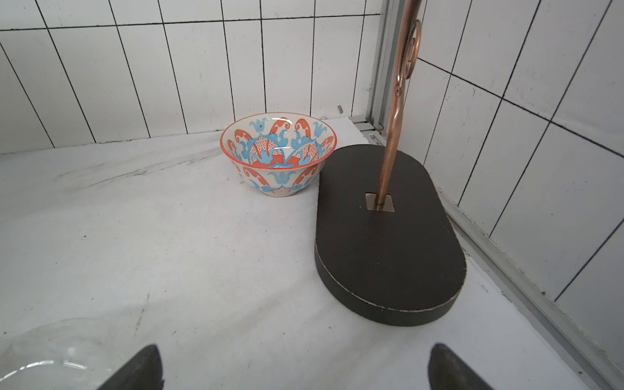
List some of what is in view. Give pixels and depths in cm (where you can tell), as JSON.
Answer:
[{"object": "patterned bowl", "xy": [280, 152], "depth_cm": 36.5}, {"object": "clear bottle", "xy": [25, 366]}]

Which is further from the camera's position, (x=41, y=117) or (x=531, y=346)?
(x=41, y=117)

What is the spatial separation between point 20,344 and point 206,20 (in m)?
0.38

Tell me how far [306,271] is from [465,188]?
0.775 ft

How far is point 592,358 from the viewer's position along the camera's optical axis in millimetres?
240

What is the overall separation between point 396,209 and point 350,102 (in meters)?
0.29

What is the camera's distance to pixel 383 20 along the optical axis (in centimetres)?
45.6

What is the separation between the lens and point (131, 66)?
0.38m

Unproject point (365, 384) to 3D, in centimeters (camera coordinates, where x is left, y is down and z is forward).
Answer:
(-3.3, 11.1, 18.5)

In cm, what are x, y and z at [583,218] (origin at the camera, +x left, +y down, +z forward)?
(-22.2, 1.8, 25.0)

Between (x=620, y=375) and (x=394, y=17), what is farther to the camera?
(x=394, y=17)

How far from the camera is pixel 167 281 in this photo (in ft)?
0.77

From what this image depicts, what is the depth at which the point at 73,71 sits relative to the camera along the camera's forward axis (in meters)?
0.36

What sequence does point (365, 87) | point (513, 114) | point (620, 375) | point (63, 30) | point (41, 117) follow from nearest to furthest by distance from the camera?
point (620, 375) < point (513, 114) < point (63, 30) < point (41, 117) < point (365, 87)

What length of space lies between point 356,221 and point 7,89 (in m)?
0.46

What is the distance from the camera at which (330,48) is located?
0.46 metres

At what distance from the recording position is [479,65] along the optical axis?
12.85 inches

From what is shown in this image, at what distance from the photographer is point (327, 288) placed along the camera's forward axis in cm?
23.7
